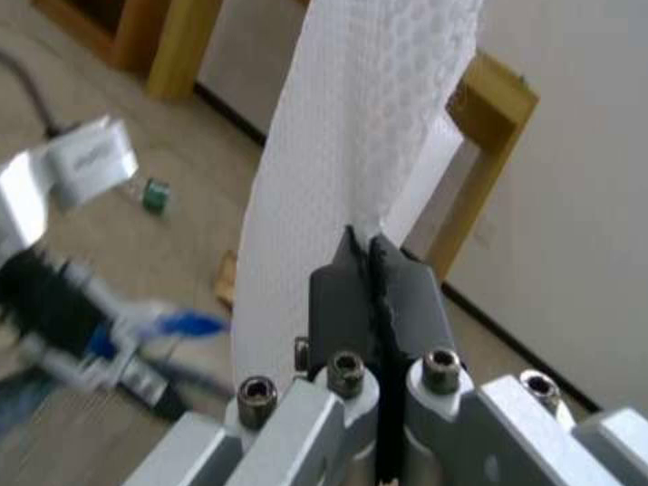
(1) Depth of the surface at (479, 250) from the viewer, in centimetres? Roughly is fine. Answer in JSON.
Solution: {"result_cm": 223}
